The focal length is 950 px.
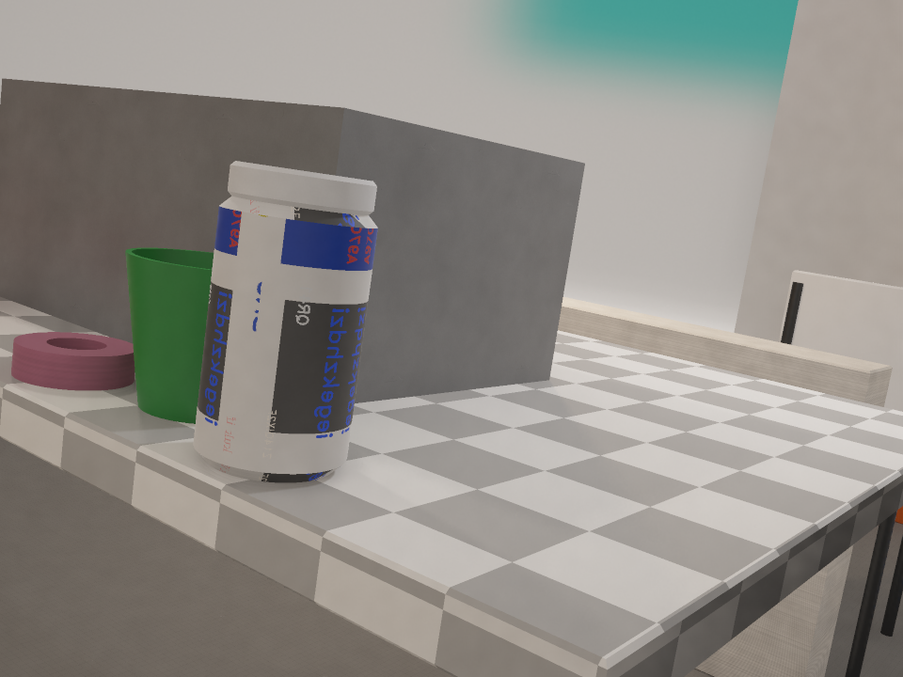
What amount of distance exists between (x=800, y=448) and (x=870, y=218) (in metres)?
4.179

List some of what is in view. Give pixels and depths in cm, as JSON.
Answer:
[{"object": "jar", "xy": [285, 322], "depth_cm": 39.0}]

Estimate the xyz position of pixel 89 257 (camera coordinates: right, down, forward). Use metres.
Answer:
(-0.257, -0.058, 0.674)

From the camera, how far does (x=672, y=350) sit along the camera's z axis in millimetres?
2018

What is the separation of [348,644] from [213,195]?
149.0 cm

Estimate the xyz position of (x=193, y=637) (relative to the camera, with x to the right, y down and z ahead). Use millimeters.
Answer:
(-501, 580, 1838)

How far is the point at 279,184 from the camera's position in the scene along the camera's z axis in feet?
1.261

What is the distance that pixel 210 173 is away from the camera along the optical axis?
0.588m

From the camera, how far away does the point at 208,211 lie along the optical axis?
59.0cm

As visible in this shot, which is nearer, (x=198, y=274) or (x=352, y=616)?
(x=352, y=616)

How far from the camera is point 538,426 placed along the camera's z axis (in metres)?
0.584

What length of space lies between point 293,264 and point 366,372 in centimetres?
19.5

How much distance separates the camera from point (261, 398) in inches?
15.53

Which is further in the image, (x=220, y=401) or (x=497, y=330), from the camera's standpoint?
(x=497, y=330)

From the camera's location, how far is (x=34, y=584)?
6.416ft

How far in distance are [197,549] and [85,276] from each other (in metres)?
1.697

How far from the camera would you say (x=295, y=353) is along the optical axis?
39.3cm

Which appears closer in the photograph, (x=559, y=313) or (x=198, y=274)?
(x=198, y=274)
